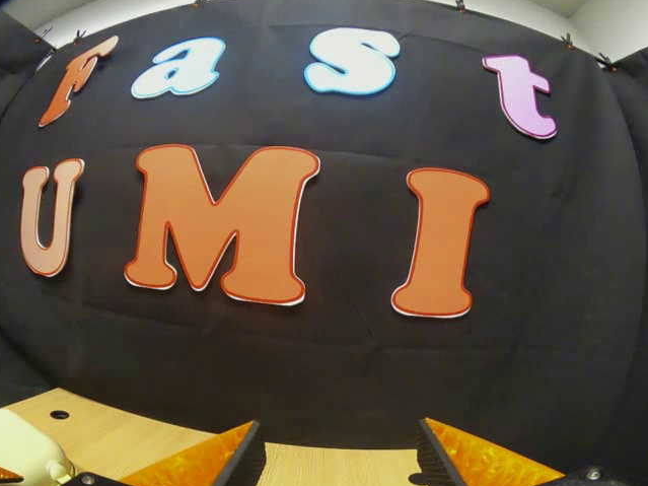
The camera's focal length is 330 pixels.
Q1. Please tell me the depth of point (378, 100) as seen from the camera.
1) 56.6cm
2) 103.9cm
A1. 1) 56.6cm

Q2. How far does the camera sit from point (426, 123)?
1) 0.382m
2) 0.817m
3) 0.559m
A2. 3) 0.559m

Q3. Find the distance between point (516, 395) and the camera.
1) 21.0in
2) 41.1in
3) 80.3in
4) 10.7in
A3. 1) 21.0in

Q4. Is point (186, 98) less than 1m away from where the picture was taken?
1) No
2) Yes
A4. 2) Yes

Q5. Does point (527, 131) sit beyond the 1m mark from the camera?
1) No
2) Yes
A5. 1) No

